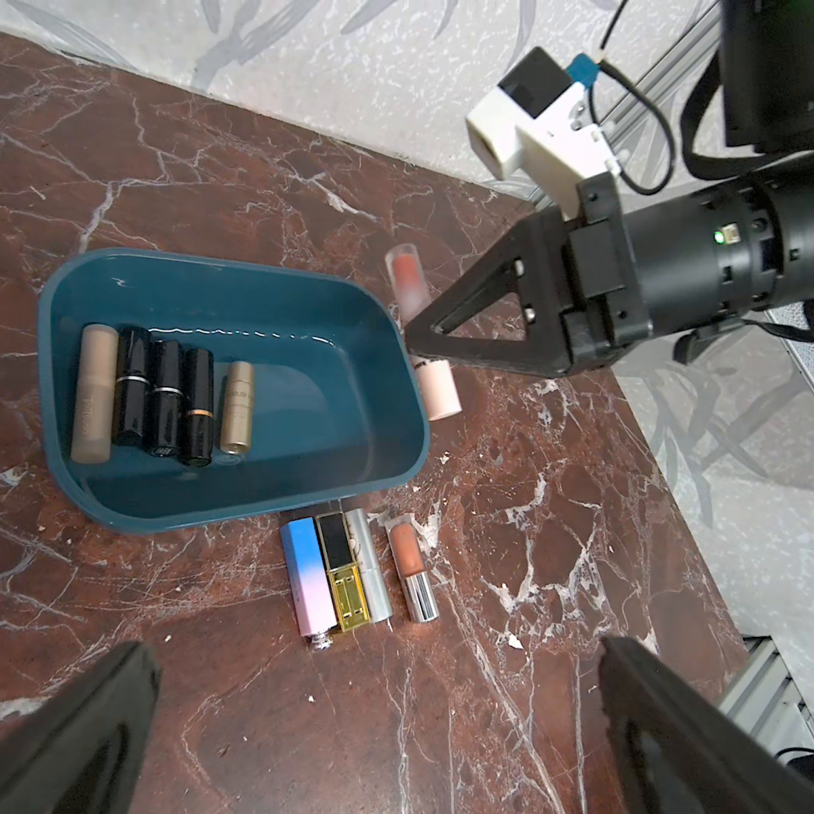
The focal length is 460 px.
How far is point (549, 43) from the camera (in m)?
0.596
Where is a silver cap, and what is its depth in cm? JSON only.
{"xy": [420, 597], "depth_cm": 34.7}
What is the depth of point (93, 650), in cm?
24.8
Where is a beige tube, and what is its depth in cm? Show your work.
Location: (99, 349)
Opposite edges: (89, 463), (100, 324)
Size in the image = sqrt((100 - 89)^2 + (463 - 324)^2) = 139 px
Physical size: about 8.6 cm
Depth = focal length * physical size / size in the image = 460 * 8.6 / 139 = 28.5 cm
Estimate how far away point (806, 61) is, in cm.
15.9
